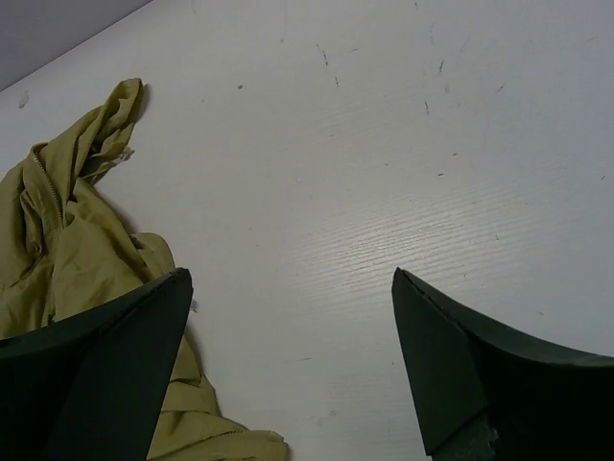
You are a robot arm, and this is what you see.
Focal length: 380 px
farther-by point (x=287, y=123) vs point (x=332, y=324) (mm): 69
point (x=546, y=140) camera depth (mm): 310
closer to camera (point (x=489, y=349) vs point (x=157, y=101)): point (x=489, y=349)
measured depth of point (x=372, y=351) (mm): 331
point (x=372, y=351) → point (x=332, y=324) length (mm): 45
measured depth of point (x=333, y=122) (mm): 396
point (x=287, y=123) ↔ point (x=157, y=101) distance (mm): 216
